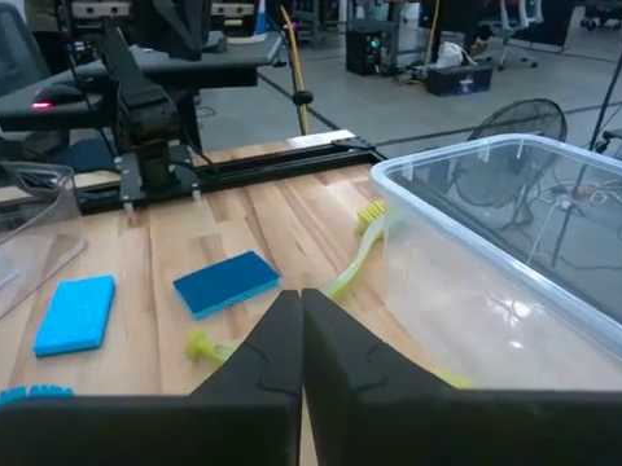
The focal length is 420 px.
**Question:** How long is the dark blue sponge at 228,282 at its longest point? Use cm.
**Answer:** I'd say 10.3 cm.

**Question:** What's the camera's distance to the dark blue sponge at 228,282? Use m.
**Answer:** It's about 0.469 m away.

